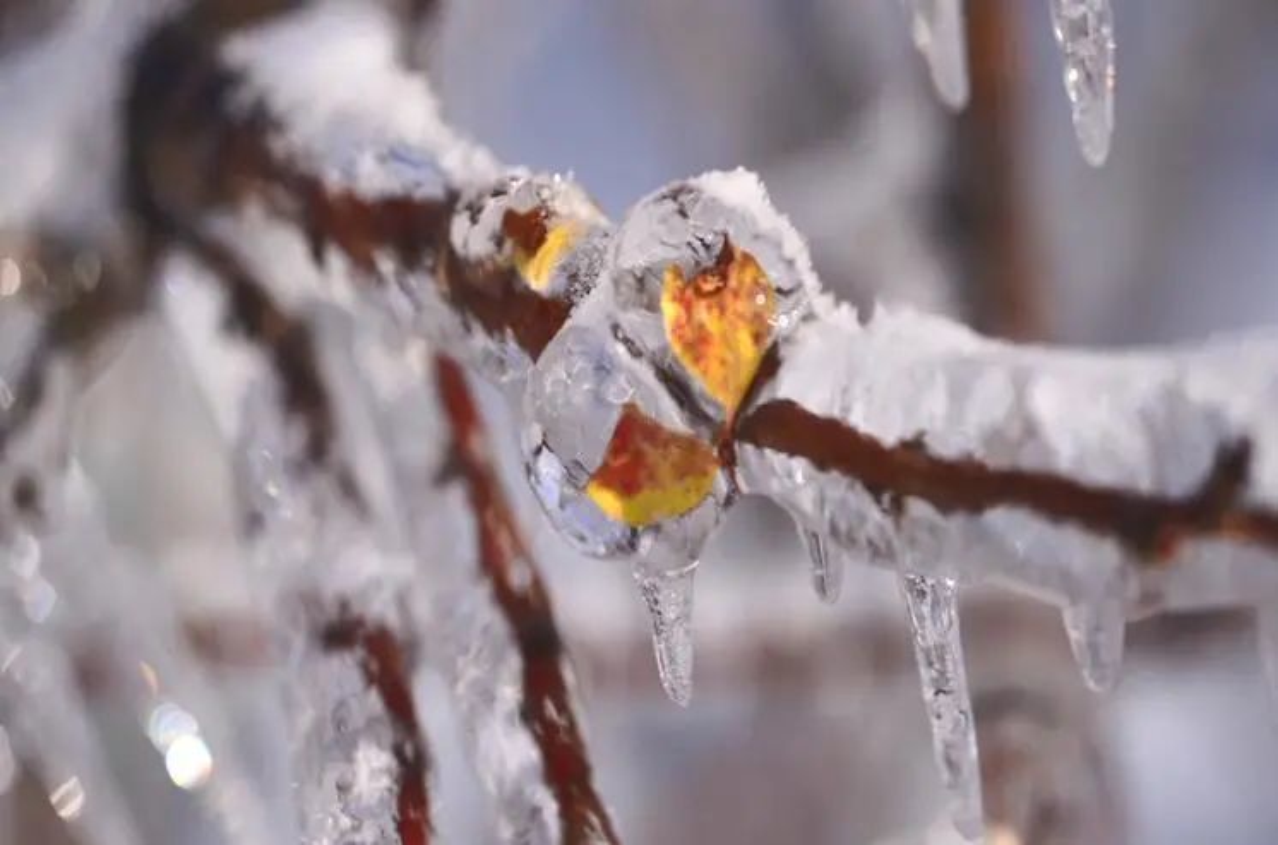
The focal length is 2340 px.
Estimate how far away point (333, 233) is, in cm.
23.2
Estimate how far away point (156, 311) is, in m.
0.269
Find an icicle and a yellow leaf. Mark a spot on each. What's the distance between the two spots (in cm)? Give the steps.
Icicle: at (670, 626), depth ≈ 19.9 cm
Yellow leaf: at (720, 323), depth ≈ 17.9 cm
Offset in the image plane ≈ 2.5 cm
Depth offset = 19.9 - 17.9 = 2.0 cm
Straight-line distance = √(offset in the image plane² + depth offset²) = √(2.5² + 2.0²) = 3.2 cm
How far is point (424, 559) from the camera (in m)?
0.246
